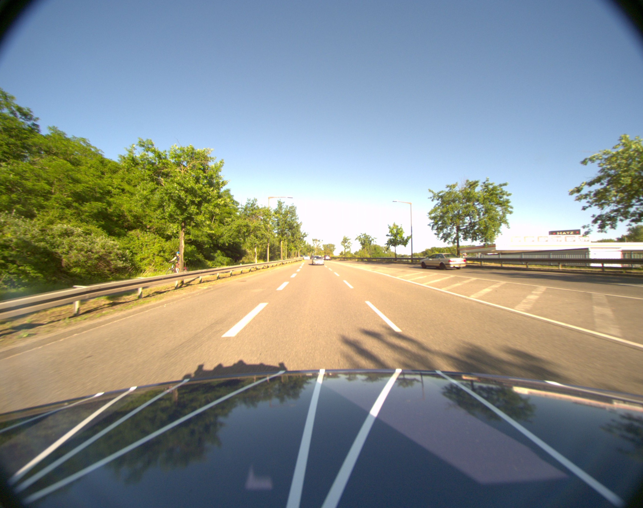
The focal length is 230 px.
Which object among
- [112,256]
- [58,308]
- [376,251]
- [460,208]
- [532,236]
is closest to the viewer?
[58,308]

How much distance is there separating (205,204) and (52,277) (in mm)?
7041

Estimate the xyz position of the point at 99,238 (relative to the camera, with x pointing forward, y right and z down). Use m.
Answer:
(11.92, -11.81, -0.92)

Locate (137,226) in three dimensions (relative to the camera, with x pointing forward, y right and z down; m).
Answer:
(18.73, -15.36, -2.50)

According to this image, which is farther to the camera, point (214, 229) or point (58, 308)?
point (214, 229)

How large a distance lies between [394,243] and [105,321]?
36.7 meters

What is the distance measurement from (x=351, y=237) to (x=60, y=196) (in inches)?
2057

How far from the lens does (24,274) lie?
9.44 metres

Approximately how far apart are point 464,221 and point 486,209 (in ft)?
8.49

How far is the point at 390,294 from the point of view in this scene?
9163 millimetres

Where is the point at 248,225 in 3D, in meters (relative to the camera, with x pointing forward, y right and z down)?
(19.42, -6.34, -2.69)

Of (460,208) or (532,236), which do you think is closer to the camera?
(460,208)

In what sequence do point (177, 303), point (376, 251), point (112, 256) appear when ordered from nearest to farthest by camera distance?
point (177, 303)
point (112, 256)
point (376, 251)

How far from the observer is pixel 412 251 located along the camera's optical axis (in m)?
31.1

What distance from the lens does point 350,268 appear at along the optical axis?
24.5m

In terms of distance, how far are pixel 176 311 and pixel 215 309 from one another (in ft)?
4.00

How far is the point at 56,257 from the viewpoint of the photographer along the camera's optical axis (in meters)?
10.2

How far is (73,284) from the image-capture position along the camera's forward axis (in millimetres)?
10559

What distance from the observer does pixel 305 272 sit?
20.8 m

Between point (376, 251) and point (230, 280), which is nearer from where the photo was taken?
point (230, 280)

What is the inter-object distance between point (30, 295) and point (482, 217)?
29.8 meters

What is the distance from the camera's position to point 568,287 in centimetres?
928

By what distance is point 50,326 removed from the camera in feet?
17.6
